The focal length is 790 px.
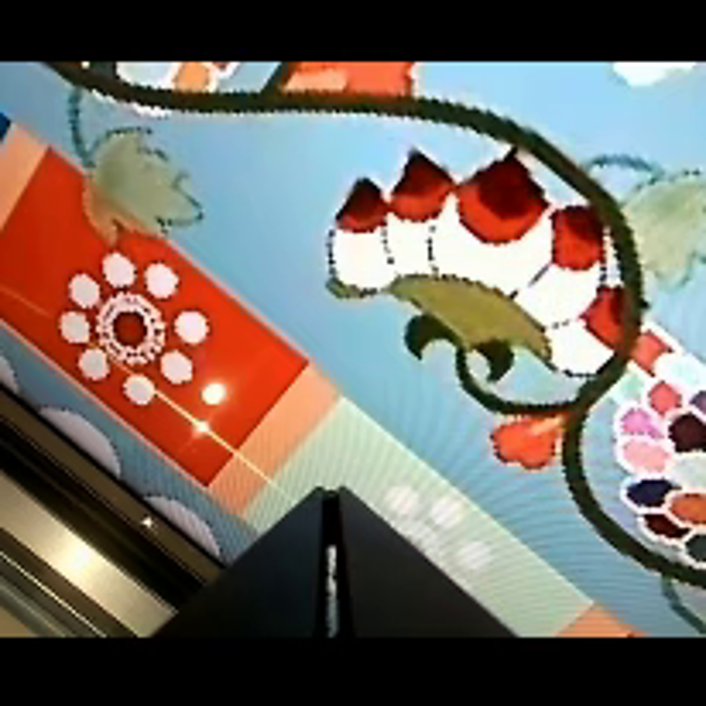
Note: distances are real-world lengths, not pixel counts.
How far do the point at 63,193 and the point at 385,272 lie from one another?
138mm

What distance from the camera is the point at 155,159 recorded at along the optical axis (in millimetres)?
311

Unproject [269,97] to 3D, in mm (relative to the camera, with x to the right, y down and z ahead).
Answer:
(-31, -95, 297)

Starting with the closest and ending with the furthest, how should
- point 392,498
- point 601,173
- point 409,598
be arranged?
point 409,598
point 601,173
point 392,498

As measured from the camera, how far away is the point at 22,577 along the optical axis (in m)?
0.370

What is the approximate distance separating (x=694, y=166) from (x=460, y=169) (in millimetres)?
77

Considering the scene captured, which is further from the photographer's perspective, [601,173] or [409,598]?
[601,173]

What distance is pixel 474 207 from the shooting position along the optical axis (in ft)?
0.966

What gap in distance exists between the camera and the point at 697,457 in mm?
306

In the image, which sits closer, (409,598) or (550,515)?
(409,598)

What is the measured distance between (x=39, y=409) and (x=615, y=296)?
0.830 feet

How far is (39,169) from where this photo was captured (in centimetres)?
32.2

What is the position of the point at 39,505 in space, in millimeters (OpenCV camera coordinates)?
(-149, 72, 362)

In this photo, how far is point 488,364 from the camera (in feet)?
1.022

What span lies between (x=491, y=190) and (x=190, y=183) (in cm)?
11.7

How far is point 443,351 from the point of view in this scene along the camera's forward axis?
313mm

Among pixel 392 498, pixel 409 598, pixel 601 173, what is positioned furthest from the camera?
pixel 392 498

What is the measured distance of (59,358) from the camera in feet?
1.134

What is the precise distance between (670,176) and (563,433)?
0.332ft

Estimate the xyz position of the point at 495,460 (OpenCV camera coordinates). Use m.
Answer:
(0.058, 0.044, 0.323)

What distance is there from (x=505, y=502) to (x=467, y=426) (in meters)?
0.037

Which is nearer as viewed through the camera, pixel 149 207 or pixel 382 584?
pixel 382 584

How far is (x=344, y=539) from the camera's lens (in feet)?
0.518
